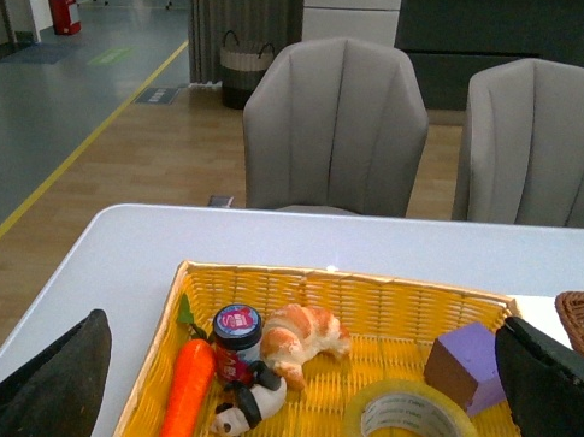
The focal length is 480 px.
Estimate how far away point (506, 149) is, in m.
1.01
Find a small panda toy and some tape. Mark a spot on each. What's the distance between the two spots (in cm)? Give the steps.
Small panda toy: pixel (261, 400), depth ≈ 44.2 cm
Tape: pixel (412, 406), depth ≈ 43.7 cm
Offset in the image plane ≈ 13.8 cm
Depth offset = 44.2 - 43.7 = 0.5 cm
Total distance = sqrt(offset in the image plane^2 + depth offset^2) = sqrt(13.8^2 + 0.5^2) = 13.8 cm
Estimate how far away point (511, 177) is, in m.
1.02
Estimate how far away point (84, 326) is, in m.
0.09
